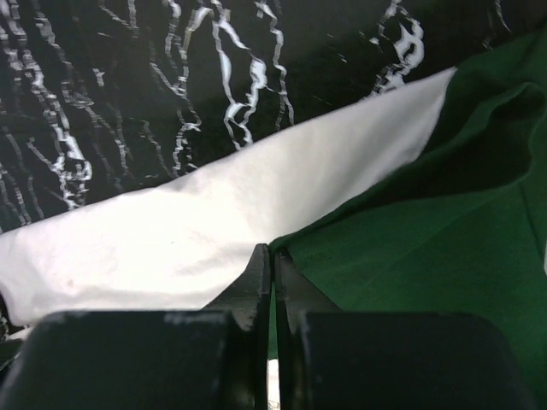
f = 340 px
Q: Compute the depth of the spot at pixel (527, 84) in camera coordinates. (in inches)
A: 6.6
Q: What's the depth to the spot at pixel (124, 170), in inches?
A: 12.8
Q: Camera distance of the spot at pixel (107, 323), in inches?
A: 1.3
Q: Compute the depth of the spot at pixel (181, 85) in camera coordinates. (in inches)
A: 10.9
